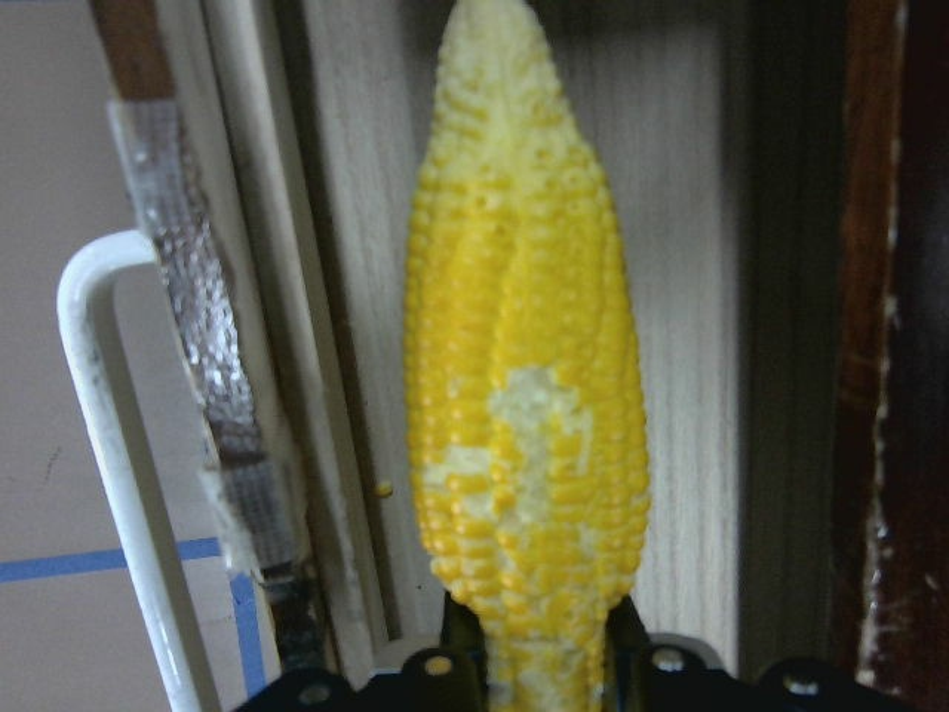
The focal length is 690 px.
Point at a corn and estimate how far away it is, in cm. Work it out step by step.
Position in the image: (525, 399)
Endpoints: (405, 362), (636, 350)
Apparent size = √((636 - 405)² + (362 - 350)²) = 231 px
True size ≈ 4.3 cm
Distance from the camera = focal length × true size / apparent size = 690 × 4.3 / 231 = 12.8 cm
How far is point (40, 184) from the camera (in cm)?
27.5
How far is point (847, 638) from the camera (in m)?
0.135
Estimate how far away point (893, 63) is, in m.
0.103
